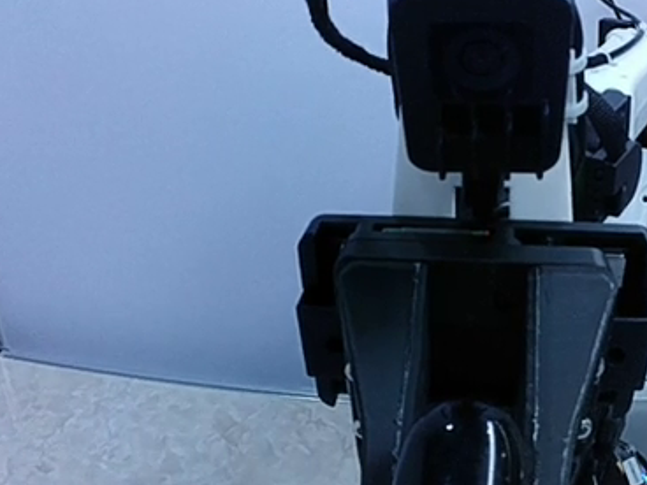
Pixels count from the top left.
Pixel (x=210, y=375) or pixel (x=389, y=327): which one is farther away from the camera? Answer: pixel (x=210, y=375)
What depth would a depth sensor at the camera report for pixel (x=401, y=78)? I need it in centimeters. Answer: 12.0
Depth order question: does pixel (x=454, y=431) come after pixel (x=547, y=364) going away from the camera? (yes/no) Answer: No
